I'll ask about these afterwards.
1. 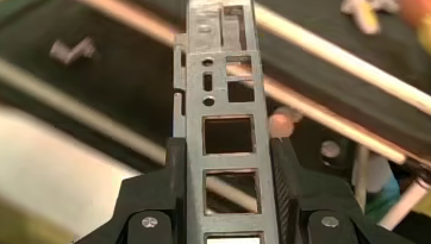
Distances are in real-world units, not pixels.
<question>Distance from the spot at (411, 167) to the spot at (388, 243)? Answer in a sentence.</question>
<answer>Going straight from the spot at (388, 243) to the spot at (411, 167) covers 94.0 centimeters.</answer>
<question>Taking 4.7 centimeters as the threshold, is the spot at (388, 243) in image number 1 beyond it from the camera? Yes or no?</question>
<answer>yes</answer>
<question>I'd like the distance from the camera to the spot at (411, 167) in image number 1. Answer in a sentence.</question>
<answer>Seen from the camera, the spot at (411, 167) in image number 1 lies at a depth of 99.2 centimeters.</answer>
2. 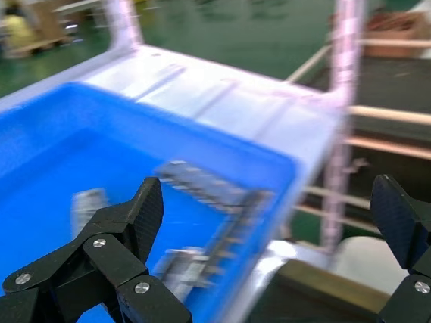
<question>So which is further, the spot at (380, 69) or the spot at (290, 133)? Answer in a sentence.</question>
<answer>Measured from the camera, the farther of the spot at (380, 69) and the spot at (290, 133) is the spot at (380, 69).</answer>
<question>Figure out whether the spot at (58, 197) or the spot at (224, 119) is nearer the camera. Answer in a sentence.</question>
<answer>Comparing how far the spot at (224, 119) and the spot at (58, 197) are from the camera, the nearer is the spot at (58, 197).</answer>
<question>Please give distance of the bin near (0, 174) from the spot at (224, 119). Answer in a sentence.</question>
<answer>Measured in 3D, the distance from the bin near (0, 174) to the spot at (224, 119) is 31.2 centimeters.</answer>
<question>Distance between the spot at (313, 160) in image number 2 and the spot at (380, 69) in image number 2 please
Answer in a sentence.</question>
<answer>The spot at (380, 69) in image number 2 lies at a distance from the spot at (313, 160) in image number 2 of about 118.4 centimeters.</answer>
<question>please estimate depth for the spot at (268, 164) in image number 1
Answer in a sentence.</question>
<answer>The depth of the spot at (268, 164) in image number 1 is 16.4 centimeters.</answer>
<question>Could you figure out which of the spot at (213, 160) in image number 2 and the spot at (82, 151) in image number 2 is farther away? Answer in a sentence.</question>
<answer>Of the two, the spot at (213, 160) in image number 2 and the spot at (82, 151) in image number 2, the farther is the spot at (82, 151) in image number 2.</answer>
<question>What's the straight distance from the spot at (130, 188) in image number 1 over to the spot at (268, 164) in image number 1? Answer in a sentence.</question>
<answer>Measured in 3D, the distance from the spot at (130, 188) in image number 1 to the spot at (268, 164) in image number 1 is 4.8 centimeters.</answer>
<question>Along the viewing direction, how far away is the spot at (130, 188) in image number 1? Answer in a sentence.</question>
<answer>The depth at the spot at (130, 188) in image number 1 is 13.7 centimeters.</answer>
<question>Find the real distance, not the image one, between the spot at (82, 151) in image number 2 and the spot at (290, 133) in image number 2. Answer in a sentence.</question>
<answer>In the real scene, the spot at (82, 151) in image number 2 and the spot at (290, 133) in image number 2 are separated by 30.1 centimeters, point to point.</answer>
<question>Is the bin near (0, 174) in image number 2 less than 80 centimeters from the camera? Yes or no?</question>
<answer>yes</answer>
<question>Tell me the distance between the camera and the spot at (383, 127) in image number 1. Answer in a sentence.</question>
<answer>The z-distance from the camera to the spot at (383, 127) in image number 1 is 96.3 centimeters.</answer>
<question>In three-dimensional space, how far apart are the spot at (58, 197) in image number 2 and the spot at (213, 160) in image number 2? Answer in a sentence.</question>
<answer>Measured point to point, the spot at (58, 197) in image number 2 and the spot at (213, 160) in image number 2 are 18.9 centimeters apart.</answer>
